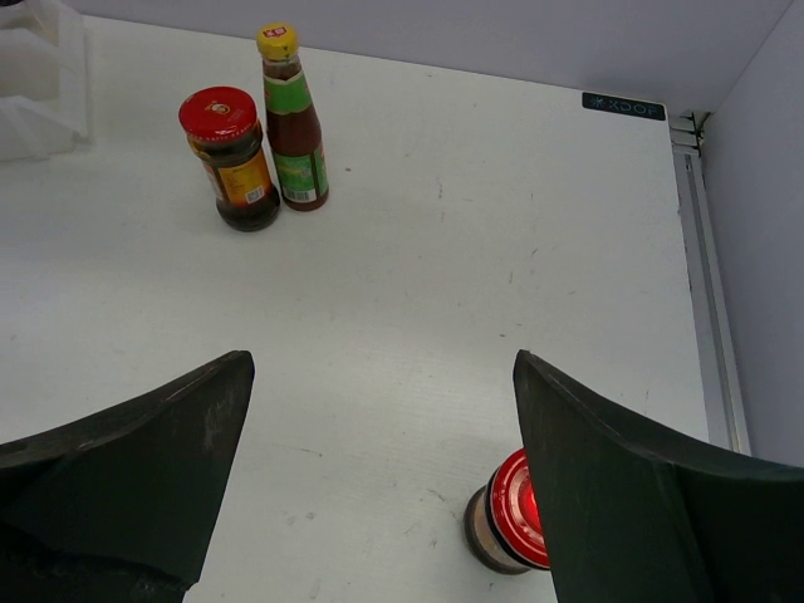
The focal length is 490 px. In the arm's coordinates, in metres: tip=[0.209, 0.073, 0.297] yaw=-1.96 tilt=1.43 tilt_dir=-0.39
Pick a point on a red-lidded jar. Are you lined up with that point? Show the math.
Red-lidded jar: pixel (219, 119)
Going straight down, the gripper lands at: (387, 514)
Offset right in the image ≈ -0.150 m
Offset up in the image ≈ 0.291 m
Image right, in the arm's axes = (cos(yaw), sin(yaw)) = (cos(-1.96), sin(-1.96)) = (-0.379, -0.925)
Image up, in the arm's axes = (-sin(yaw), cos(yaw)) = (0.925, -0.379)
Move = offset right × image right + offset up × image up = -0.150 × (-0.379, -0.925) + 0.291 × (0.925, -0.379) = (0.326, 0.028) m
Target = tip + move = (0.209, 0.073) + (0.326, 0.028) = (0.535, 0.101) m
Length of the move = √(0.326² + 0.028²) = 0.327 m
Lined up (within 0.02 m)? 0.327 ≥ 0.02, so no
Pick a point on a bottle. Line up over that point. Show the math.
Bottle: pixel (292, 119)
Going straight down, the gripper lands at: (387, 514)
Offset right in the image ≈ -0.092 m
Offset up in the image ≈ 0.311 m
Image right, in the arm's axes = (cos(yaw), sin(yaw)) = (cos(-1.96), sin(-1.96)) = (-0.379, -0.925)
Image up, in the arm's axes = (-sin(yaw), cos(yaw)) = (0.925, -0.379)
Move = offset right × image right + offset up × image up = -0.092 × (-0.379, -0.925) + 0.311 × (0.925, -0.379) = (0.323, -0.033) m
Target = tip + move = (0.209, 0.073) + (0.323, -0.033) = (0.532, 0.040) m
Length of the move = √(0.323² + (-0.033)²) = 0.325 m
Lined up before moving (within 0.02 m)? 0.325 ≥ 0.02, so no
